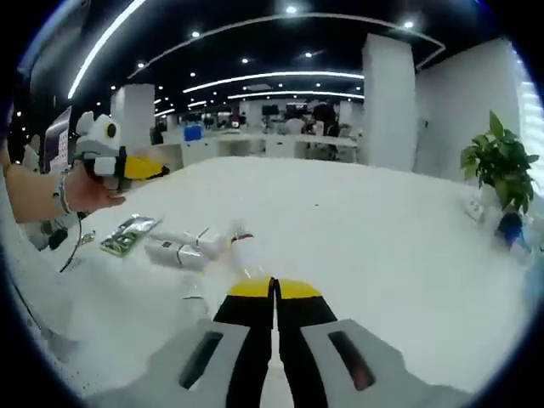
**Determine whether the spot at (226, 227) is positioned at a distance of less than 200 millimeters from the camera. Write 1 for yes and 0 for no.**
0

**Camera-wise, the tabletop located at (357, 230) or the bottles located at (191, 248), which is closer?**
The bottles is in front.

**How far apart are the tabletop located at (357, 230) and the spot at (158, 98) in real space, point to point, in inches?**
~244.0 inches

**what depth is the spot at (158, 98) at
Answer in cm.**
403.2 centimeters or so.

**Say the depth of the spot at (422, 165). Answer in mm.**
Close to 2300 millimeters.

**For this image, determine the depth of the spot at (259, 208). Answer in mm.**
Approximately 431 millimeters.

